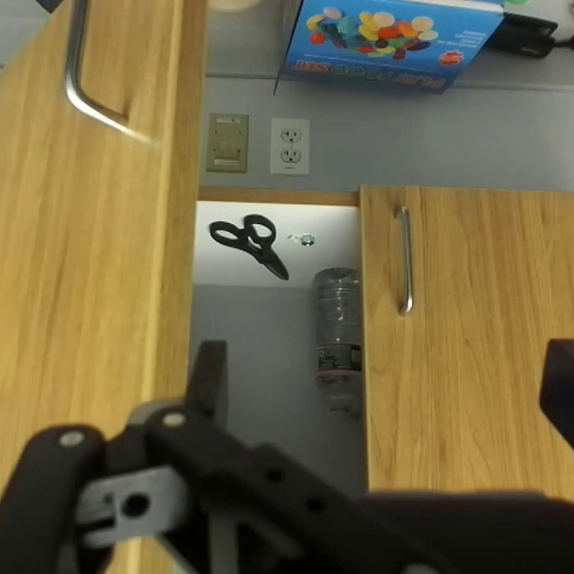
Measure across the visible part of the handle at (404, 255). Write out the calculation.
Real size ≈ 11.2 cm
Edge pixels: (402, 205), (407, 314)
Apparent size = √((407 − 402)² + (314 − 205)²) = 109 px
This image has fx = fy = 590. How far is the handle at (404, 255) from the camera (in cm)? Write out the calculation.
Distance = focal length × real size / apparent size = 590 × 11.2 / 109 = 60.6 cm
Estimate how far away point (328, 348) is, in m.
0.766
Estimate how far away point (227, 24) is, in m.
1.075
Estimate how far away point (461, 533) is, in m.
0.088
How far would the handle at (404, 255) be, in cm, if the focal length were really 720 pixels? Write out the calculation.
Distance = focal length × real size / apparent size = 720 × 11.2 / 109 = 74.0 cm
